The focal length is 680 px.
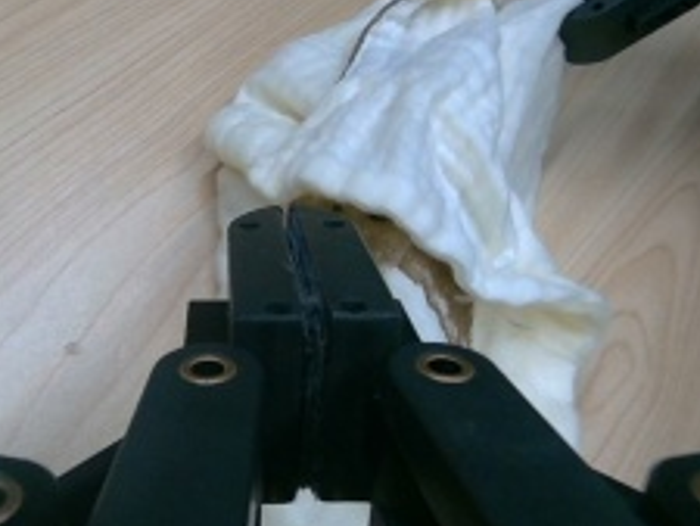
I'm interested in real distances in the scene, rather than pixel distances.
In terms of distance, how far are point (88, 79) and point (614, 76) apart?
22.0cm

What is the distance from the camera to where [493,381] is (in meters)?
0.078

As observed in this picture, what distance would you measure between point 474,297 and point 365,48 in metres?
0.079

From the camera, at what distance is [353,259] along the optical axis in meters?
0.101

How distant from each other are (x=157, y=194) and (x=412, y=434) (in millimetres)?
150

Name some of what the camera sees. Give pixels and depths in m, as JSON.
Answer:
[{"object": "cloth", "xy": [424, 135], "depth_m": 0.170}]

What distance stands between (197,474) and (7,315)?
0.129m

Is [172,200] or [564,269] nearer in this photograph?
[172,200]

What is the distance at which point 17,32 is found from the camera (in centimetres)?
22.1

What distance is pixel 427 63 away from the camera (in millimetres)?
186

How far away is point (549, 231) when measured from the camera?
0.798 ft

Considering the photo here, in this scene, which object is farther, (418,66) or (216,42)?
(216,42)

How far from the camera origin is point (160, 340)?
17.5 cm

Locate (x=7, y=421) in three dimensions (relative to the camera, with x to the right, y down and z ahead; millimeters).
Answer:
(-82, 38, 150)

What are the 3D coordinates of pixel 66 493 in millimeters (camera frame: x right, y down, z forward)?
(-29, 23, 64)

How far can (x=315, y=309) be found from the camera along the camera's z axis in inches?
3.61

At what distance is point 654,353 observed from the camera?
0.226 m

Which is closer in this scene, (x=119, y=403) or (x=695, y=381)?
(x=119, y=403)
